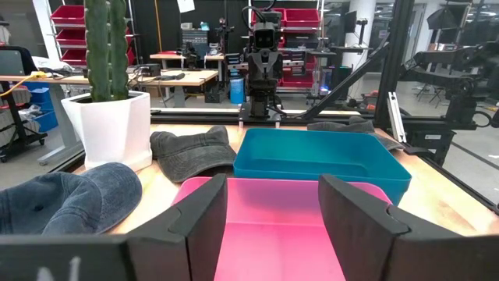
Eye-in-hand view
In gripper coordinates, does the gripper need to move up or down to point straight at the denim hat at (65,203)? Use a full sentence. To aim directly at the denim hat at (65,203), the end effector must shift, in its own frame, down.
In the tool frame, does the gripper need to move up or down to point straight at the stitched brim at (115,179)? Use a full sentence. To aim directly at the stitched brim at (115,179), the end effector must shift, in its own frame, down.
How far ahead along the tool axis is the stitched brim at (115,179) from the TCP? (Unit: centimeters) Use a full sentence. The stitched brim at (115,179) lies ahead of the gripper tips, along the gripper axis, by 25.1 centimetres.
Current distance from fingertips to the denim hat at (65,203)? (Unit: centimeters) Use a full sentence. The distance separating the denim hat at (65,203) from the fingertips is 31.6 centimetres.
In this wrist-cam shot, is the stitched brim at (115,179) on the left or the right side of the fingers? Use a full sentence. The stitched brim at (115,179) lies to the gripper's left.
